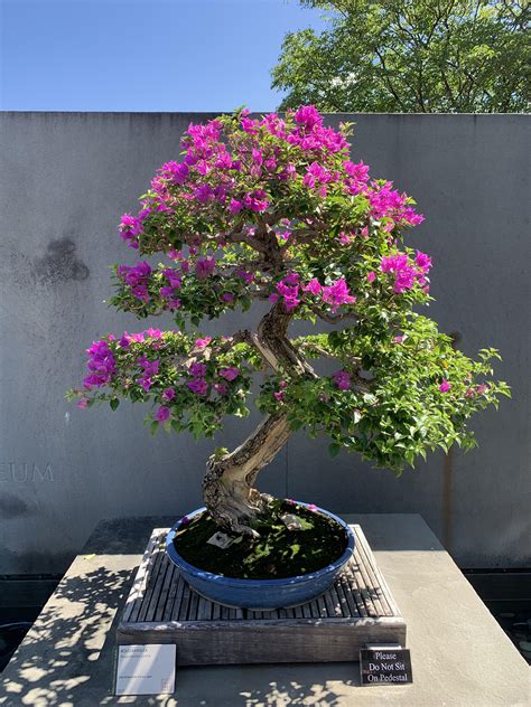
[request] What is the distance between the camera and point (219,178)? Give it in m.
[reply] 1.741 metres
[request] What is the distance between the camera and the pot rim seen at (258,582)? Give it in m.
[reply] 1.801 metres
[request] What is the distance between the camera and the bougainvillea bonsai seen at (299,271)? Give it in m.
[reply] 1.734 metres
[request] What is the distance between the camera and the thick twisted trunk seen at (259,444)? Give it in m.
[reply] 1.987 metres
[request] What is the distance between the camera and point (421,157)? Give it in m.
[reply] 2.663 metres
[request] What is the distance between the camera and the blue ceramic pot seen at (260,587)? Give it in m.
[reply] 1.798 metres
